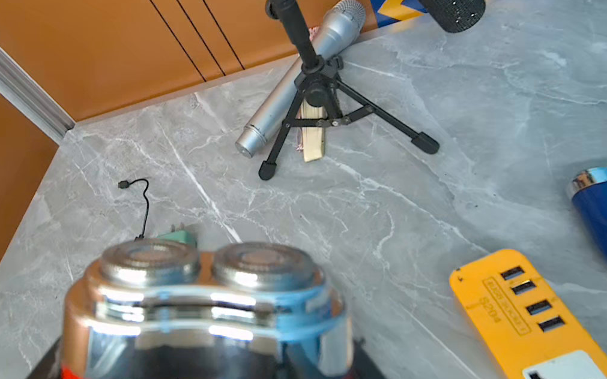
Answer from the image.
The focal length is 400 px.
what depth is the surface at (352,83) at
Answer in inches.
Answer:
19.5
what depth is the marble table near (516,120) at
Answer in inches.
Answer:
15.8
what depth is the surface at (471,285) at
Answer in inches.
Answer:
12.3
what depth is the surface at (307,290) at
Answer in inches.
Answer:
3.1
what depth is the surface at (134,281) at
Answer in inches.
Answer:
2.7
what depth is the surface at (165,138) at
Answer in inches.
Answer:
22.4
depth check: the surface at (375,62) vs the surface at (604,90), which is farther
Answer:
surface at (375,62)
